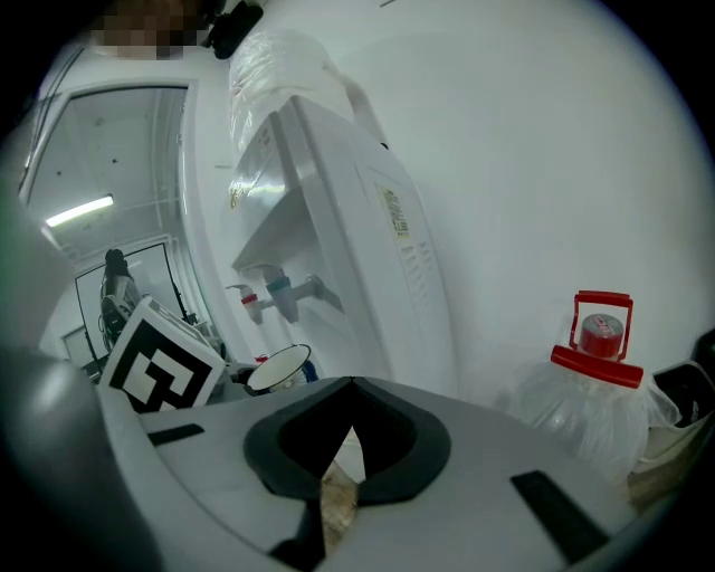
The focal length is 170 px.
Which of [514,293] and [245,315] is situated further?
[245,315]

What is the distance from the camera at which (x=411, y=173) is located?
0.298m

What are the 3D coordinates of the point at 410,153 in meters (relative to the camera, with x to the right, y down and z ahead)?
(0.111, -0.281, 0.287)

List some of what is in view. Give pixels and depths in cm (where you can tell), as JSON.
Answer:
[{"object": "cup", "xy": [277, 365]}, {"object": "taps", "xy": [279, 296], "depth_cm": 15.7}]

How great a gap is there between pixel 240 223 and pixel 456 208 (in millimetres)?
364

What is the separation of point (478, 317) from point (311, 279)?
0.340 meters

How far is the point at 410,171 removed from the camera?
298 millimetres

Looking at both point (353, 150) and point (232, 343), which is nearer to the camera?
point (353, 150)

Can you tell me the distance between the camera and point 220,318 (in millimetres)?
593

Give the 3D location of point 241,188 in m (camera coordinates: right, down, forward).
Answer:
(-0.142, -0.124, 0.166)

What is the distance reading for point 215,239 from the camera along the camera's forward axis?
0.594 metres

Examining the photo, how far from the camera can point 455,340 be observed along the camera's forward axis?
1.145 feet

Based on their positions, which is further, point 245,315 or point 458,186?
point 245,315

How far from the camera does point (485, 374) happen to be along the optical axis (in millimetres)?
321

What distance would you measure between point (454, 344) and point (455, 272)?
0.171 m

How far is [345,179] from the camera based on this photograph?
12.0 centimetres

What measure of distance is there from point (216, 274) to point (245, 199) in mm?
632

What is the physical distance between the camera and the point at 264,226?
16.5cm
